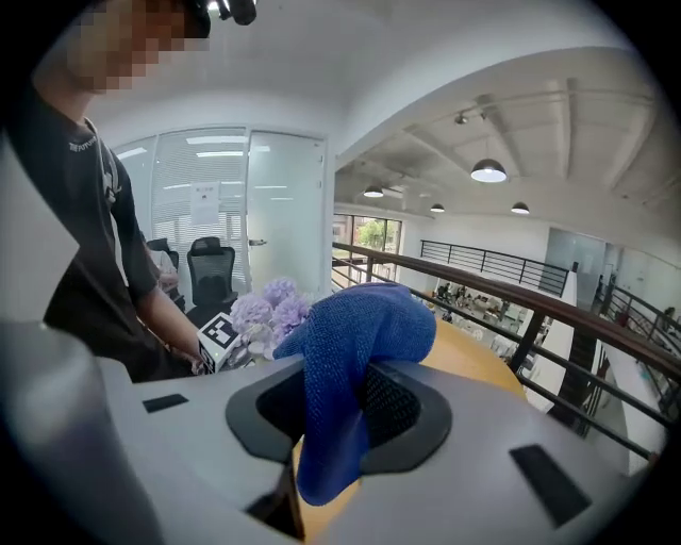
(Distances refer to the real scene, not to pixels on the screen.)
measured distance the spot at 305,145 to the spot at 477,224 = 20.6ft
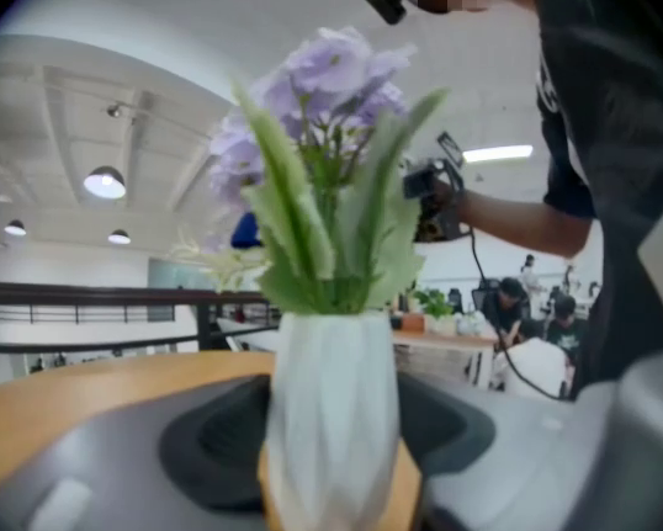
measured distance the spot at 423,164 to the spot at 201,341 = 3.4ft
